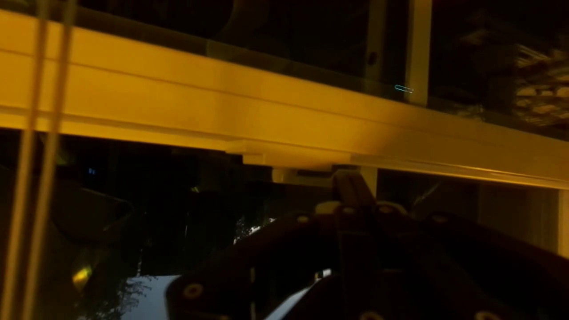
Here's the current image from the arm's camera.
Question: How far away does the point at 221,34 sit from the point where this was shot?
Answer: Looks like 7.2in.

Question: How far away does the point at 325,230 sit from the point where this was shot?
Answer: Looks like 4.9in.

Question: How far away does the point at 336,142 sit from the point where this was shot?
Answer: Looks like 6.5in.

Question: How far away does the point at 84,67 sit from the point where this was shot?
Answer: Looks like 4.7in.

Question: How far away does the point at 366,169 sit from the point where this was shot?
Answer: Looks like 8.9in.

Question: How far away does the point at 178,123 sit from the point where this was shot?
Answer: Looks like 5.3in.

